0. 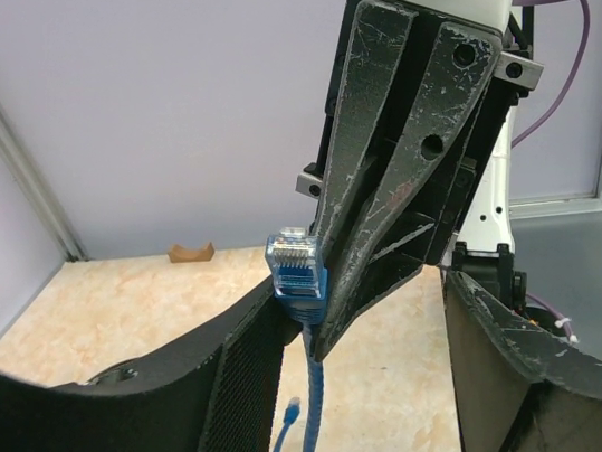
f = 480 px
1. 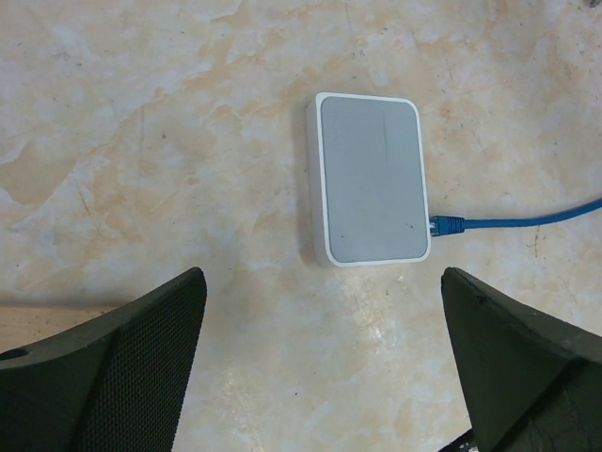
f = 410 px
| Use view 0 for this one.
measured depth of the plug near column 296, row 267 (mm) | 120 |
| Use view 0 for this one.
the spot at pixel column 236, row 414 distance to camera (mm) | 90 |
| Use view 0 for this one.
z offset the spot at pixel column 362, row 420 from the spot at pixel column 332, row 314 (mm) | 403 |
